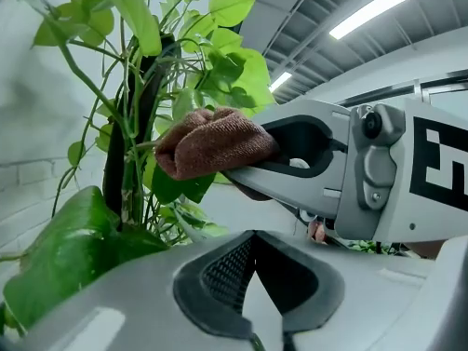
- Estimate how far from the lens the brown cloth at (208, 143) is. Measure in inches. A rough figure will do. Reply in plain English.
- From where the picture was taken, the brown cloth at (208, 143) is about 4 in away.
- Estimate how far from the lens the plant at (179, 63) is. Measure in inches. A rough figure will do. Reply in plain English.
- From where the picture was taken, the plant at (179, 63) is about 10 in away.
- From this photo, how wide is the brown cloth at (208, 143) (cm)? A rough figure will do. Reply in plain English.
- A gripper closing on the brown cloth at (208, 143) needs an opening of about 5 cm.
